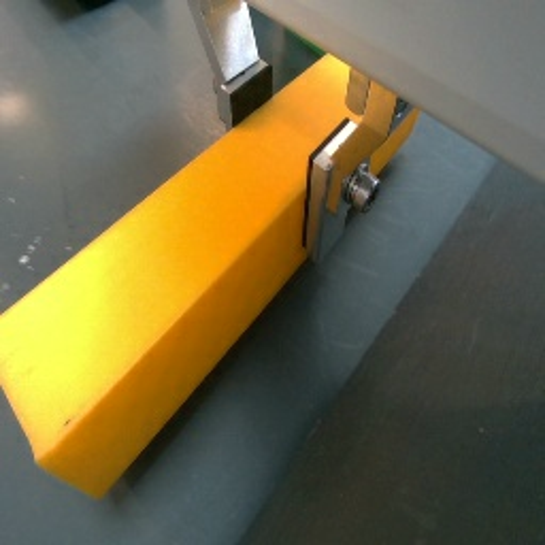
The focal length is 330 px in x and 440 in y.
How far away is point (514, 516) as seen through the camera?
0.231ft

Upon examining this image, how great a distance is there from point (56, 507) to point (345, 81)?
16.7 centimetres

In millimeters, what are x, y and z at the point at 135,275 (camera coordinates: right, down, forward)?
(-39, 1, 99)

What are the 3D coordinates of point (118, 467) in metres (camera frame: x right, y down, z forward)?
(-0.047, 0.046, 0.104)

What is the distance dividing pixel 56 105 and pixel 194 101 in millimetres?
86

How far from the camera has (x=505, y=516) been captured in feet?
0.234

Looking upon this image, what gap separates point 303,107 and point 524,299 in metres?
0.094

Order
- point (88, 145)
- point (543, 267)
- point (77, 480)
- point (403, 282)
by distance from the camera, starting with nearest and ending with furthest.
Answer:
point (77, 480) < point (543, 267) < point (403, 282) < point (88, 145)

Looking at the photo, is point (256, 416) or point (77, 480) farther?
point (256, 416)

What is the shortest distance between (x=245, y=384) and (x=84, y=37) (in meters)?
0.226

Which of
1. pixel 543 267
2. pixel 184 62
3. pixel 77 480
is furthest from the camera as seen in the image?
pixel 184 62

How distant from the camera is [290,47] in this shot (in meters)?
0.241

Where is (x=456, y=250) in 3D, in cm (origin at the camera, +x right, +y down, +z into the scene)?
(8.6, -0.8, 14.9)

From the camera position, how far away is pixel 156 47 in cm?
23.4

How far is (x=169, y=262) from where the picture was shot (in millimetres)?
101

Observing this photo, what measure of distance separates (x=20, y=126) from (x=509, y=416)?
255mm

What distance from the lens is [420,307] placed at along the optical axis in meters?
0.136

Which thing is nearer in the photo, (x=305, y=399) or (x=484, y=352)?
(x=484, y=352)

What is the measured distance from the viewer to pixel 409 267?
0.164 meters

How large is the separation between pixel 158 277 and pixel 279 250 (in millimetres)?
45

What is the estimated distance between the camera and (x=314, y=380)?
139mm

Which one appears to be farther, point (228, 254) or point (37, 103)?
point (37, 103)

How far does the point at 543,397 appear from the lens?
0.274 feet
